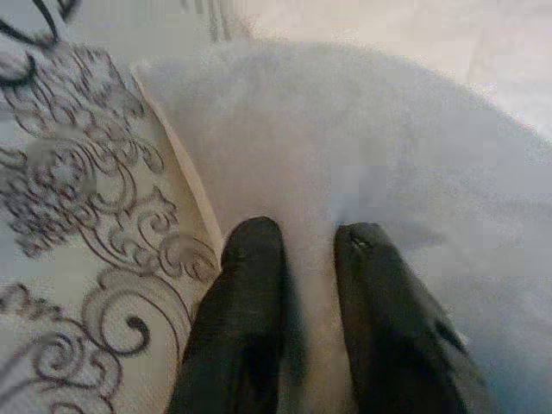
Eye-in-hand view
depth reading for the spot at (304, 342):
3 in
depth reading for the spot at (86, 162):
6 in
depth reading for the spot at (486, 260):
4 in
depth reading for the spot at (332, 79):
6 in
